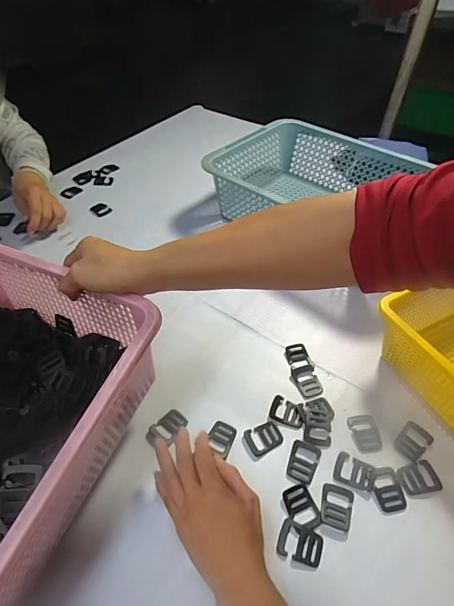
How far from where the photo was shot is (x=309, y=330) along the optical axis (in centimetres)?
55.3

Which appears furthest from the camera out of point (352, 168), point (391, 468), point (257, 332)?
point (352, 168)

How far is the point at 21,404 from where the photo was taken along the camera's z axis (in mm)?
374

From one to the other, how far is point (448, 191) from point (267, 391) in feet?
1.104

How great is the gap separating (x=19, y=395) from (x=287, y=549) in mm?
321

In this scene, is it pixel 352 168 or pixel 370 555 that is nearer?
pixel 370 555

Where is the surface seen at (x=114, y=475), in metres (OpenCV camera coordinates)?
(-0.129, 0.197, 0.408)

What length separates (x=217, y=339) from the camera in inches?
20.92

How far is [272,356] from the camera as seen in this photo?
0.517 m

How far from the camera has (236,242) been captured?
0.996 ft

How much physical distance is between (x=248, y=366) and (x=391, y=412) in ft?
0.640

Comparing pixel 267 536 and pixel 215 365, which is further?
pixel 215 365

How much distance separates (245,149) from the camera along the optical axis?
0.729 meters

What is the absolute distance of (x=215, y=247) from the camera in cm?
31.1

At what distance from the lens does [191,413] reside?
46.0 centimetres

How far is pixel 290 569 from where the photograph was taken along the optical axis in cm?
35.2

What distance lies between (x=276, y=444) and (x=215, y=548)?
5.88 inches

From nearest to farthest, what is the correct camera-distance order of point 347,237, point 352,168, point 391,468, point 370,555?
1. point 347,237
2. point 370,555
3. point 391,468
4. point 352,168

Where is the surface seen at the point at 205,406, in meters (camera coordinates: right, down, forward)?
(-0.028, 0.136, 0.467)

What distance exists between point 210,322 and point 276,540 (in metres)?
0.291

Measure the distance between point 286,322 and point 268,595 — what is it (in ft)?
1.155

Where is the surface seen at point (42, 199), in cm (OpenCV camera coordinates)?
(-33.6, -18.8, 64.9)

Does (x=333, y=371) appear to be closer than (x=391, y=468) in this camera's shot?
No
